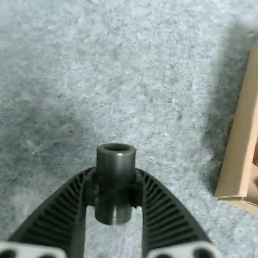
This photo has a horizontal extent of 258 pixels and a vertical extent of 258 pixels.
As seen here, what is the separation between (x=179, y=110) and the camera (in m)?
0.209

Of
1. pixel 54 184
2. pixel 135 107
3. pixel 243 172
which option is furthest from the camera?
pixel 135 107

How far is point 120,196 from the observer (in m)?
0.112

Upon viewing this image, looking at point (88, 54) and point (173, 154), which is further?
point (88, 54)

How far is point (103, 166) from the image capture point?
11.1cm

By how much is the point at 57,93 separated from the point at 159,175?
11.0cm

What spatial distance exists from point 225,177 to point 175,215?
108 millimetres

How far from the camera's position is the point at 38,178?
0.185 meters

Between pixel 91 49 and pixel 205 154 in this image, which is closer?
pixel 205 154

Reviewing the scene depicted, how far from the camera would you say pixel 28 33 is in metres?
0.226

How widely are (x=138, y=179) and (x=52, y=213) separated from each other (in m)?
0.044

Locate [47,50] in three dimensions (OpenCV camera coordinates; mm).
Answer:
(-74, -72, 221)

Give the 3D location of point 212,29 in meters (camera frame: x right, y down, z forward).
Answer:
(0.082, -0.098, 0.240)

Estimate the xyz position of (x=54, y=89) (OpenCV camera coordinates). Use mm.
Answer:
(-64, -34, 208)

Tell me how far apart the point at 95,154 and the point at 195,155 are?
8.1 cm

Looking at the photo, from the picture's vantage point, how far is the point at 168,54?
22.7cm

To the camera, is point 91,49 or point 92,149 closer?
point 92,149

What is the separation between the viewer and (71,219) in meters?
0.090

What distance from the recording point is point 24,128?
0.196 metres

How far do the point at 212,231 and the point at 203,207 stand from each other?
0.018 meters

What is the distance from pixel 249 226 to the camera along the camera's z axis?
18.5 centimetres

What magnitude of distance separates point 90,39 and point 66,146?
0.105 m

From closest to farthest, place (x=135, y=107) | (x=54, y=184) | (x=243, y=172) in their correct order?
(x=243, y=172)
(x=54, y=184)
(x=135, y=107)
